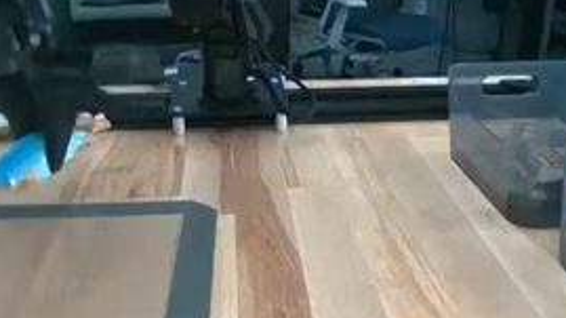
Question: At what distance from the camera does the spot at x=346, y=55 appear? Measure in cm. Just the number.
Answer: 301.9

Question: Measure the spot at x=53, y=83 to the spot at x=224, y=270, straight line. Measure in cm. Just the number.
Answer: 19.2

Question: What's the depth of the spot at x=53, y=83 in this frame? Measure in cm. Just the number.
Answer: 51.7

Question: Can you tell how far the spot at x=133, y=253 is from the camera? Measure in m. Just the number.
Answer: 0.482

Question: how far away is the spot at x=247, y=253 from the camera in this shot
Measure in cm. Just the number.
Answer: 47.9

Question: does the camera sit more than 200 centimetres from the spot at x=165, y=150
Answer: no

